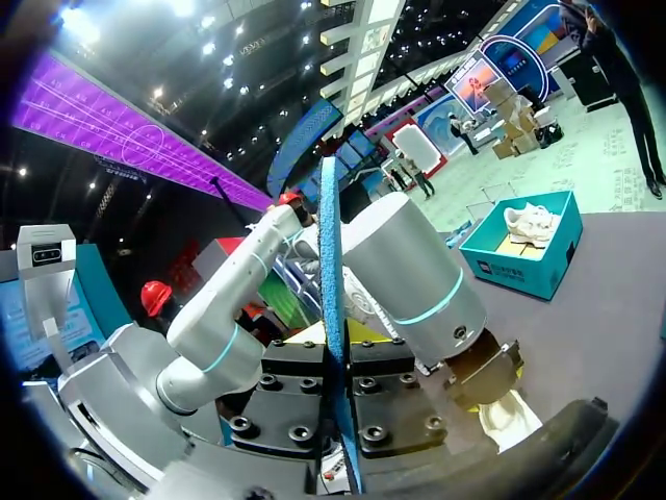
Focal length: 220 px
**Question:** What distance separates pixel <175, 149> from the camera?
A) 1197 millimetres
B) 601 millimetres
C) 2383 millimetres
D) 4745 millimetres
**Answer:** D

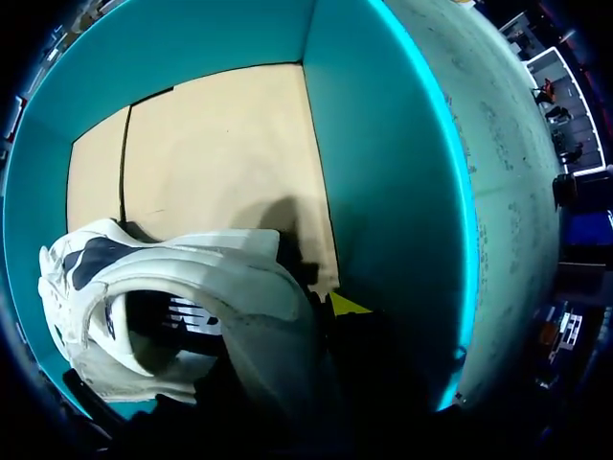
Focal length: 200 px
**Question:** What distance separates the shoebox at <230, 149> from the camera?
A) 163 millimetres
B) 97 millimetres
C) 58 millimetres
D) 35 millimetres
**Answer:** A

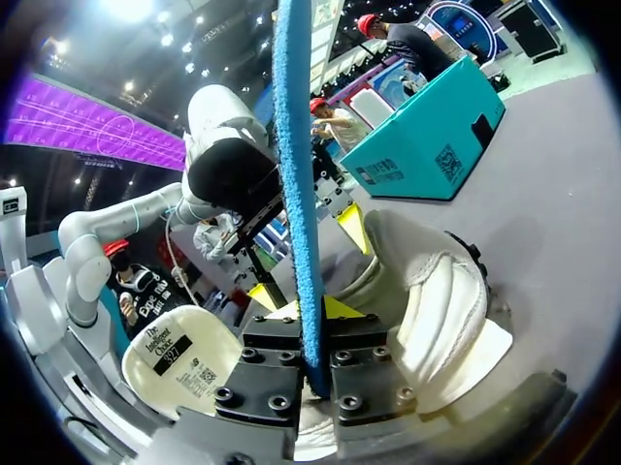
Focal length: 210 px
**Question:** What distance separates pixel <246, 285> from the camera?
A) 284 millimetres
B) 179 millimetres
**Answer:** B

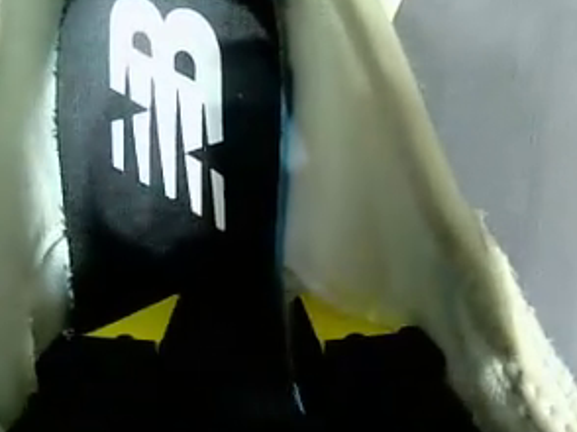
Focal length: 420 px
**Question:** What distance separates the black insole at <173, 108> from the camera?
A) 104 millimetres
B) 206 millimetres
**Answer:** A

